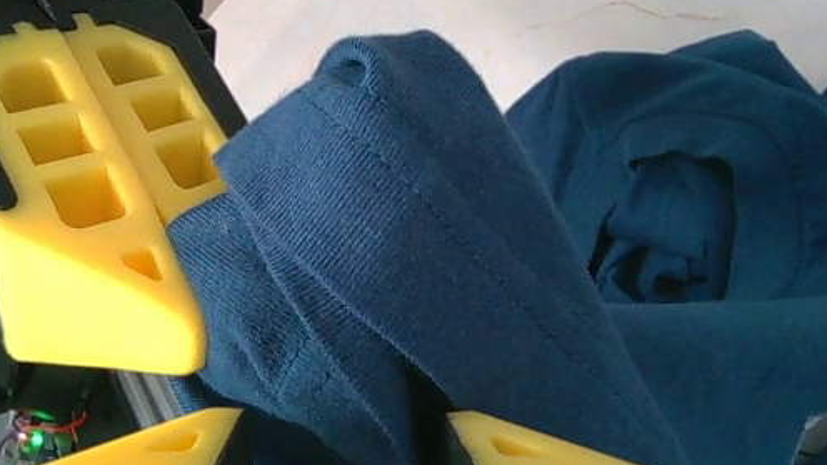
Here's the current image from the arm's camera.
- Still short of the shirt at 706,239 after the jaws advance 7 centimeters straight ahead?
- Yep
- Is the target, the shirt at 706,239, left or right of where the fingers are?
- Right
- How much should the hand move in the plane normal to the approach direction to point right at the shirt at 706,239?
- Right by 16.2 centimeters and down by 7.1 centimeters
